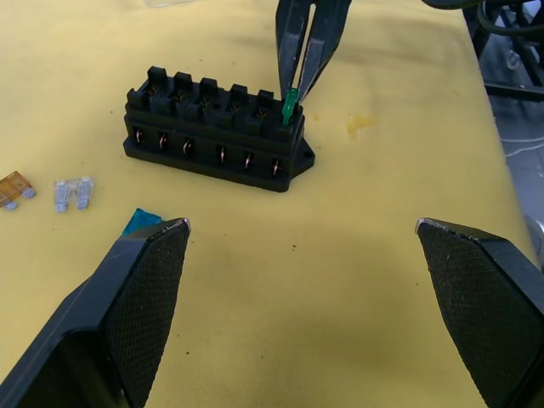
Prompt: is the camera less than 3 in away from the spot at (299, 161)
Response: No.

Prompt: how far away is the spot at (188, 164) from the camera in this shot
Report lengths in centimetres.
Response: That's 17.2 cm.

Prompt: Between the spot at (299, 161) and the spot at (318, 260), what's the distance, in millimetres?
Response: Around 56 mm.

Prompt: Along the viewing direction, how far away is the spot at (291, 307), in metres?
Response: The depth is 0.129 m.

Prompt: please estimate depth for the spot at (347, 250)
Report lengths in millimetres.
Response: Looks like 146 mm.

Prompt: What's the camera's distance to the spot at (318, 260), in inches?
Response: It's about 5.6 in away.

